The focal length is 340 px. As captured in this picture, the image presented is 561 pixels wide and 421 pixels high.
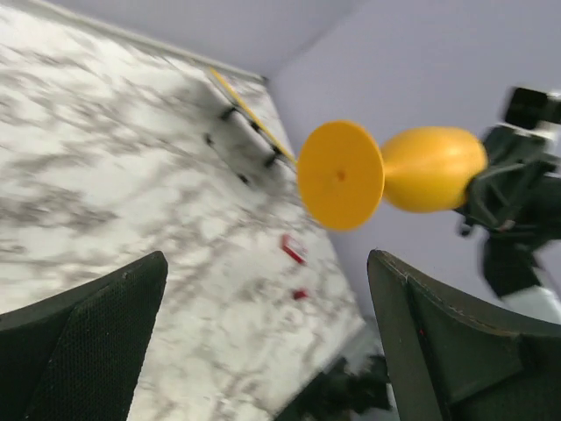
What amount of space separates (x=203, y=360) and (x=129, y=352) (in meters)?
0.432

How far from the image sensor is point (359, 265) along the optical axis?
3.077 ft

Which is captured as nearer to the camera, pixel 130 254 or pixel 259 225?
pixel 130 254

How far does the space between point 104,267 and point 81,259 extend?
31 millimetres

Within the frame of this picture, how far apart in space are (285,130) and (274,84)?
14.3 cm

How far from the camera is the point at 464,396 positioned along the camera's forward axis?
7.3 cm

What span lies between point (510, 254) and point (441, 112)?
472 mm

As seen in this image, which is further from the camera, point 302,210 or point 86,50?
point 302,210

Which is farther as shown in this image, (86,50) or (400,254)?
(400,254)

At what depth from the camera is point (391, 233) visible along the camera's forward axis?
2.887 feet

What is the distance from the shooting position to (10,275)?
36.5cm

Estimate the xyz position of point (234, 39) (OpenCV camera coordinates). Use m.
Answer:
(-0.115, -0.411, 0.798)

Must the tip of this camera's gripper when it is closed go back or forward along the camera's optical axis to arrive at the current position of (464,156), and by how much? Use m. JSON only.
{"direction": "forward", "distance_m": 0.134}

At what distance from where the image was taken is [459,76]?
29.71 inches

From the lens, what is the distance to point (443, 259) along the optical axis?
0.822m

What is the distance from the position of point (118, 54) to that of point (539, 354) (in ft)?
2.325

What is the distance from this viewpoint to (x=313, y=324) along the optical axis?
0.730 metres

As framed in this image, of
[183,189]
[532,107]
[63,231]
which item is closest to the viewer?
[532,107]

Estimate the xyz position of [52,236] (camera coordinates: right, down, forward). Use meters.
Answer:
(-0.279, 0.026, 0.411)

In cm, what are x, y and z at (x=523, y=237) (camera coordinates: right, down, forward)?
(29.0, 2.7, 41.1)

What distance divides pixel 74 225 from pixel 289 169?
0.559 metres

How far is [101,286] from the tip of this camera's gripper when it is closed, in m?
0.067

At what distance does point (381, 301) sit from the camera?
131 millimetres

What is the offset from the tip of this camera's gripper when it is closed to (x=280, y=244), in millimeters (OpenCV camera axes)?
(-1, 45, 600)

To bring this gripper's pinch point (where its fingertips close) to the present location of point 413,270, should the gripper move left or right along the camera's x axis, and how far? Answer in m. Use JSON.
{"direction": "right", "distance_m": 0.050}

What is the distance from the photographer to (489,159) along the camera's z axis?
336 millimetres

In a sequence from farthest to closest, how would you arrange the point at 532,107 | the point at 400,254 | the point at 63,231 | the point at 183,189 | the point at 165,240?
the point at 400,254, the point at 183,189, the point at 165,240, the point at 63,231, the point at 532,107
